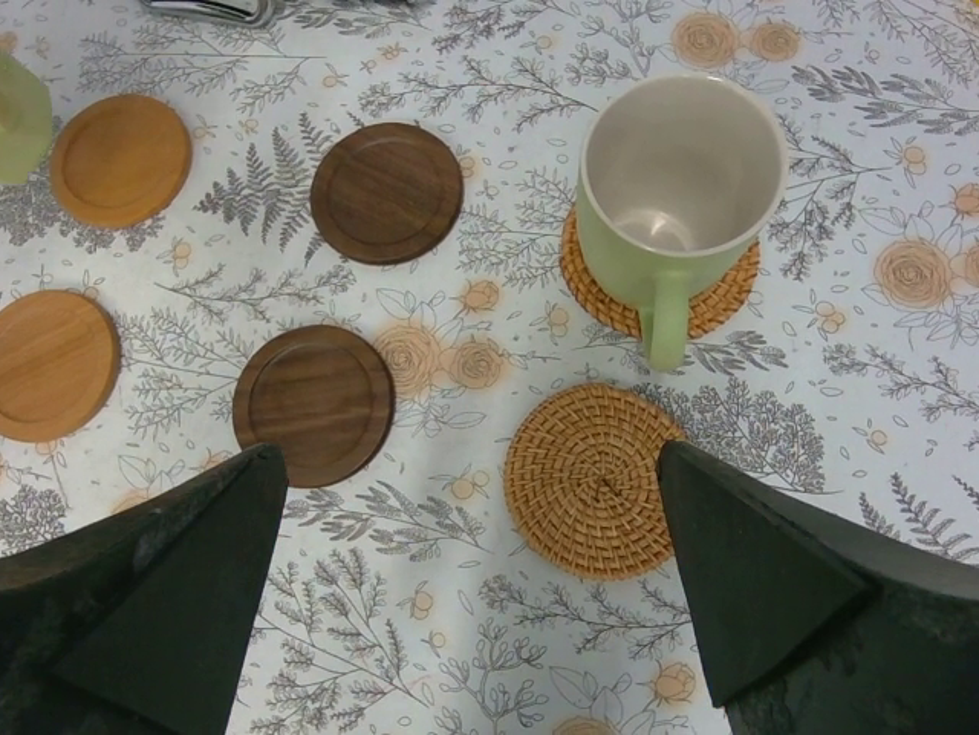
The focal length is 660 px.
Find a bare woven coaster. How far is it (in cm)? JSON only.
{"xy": [583, 496], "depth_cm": 33.6}
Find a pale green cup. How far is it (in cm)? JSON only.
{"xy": [686, 149], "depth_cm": 30.4}
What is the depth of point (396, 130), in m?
0.393
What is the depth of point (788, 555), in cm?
8.9
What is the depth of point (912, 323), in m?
0.347
